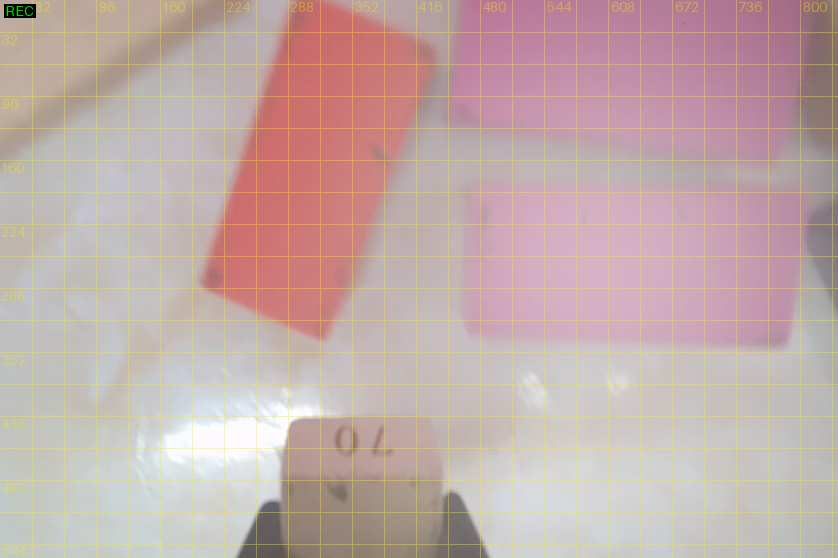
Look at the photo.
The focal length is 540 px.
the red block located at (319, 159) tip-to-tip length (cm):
5.9
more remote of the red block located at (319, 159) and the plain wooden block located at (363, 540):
red block
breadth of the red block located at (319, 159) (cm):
2.9
